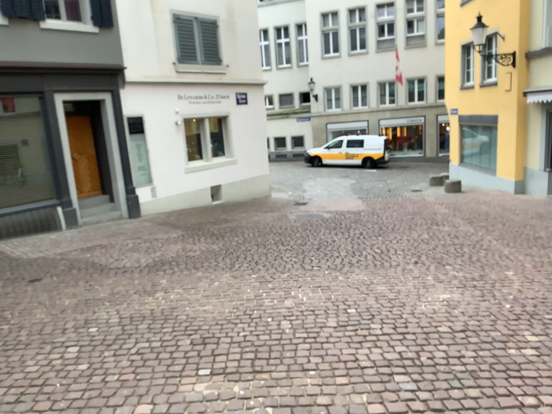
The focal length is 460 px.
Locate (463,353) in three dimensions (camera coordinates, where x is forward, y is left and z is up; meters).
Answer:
(3.28, -1.38, -1.05)

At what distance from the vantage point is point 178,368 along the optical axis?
318 centimetres

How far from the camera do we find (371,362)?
3.18m

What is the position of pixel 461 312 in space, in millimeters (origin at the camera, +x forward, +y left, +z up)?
(4094, -1708, -947)

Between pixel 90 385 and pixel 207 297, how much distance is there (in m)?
1.96

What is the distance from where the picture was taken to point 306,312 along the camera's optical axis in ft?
13.8

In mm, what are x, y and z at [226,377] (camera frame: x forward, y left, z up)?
(3025, 298, -1129)

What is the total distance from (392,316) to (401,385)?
1221 mm

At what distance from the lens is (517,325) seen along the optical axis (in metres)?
3.76

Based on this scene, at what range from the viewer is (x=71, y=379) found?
121 inches

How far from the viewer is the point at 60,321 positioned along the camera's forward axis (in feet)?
14.1

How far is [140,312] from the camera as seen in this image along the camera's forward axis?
14.5 ft

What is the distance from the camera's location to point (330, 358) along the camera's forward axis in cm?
327

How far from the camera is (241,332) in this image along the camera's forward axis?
3805mm
